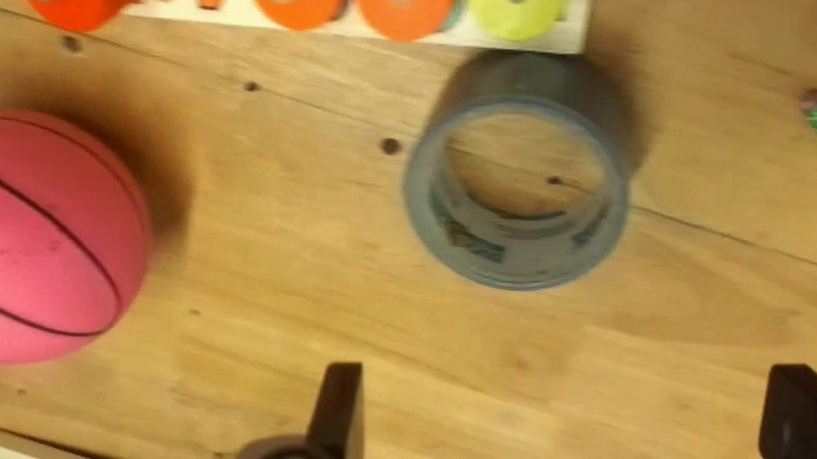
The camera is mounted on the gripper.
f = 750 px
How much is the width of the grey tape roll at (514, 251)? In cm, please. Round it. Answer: 8 centimeters.
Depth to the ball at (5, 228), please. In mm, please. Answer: 310 millimeters.
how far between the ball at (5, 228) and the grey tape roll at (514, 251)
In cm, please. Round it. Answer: 22 centimeters.
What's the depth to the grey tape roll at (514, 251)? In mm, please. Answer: 337 millimeters.
